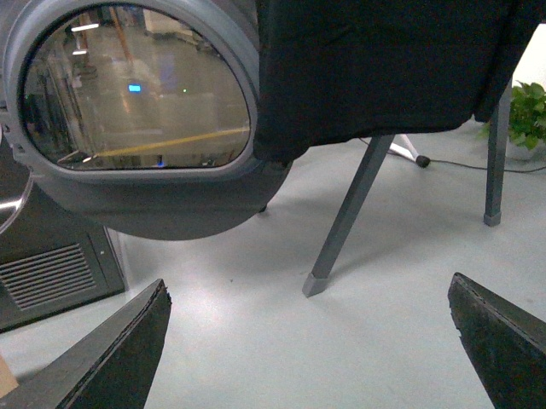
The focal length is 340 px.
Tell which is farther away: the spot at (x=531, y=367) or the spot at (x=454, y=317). the spot at (x=454, y=317)
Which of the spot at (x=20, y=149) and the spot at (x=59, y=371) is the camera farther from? the spot at (x=20, y=149)
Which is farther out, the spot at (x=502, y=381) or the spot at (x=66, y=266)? the spot at (x=66, y=266)
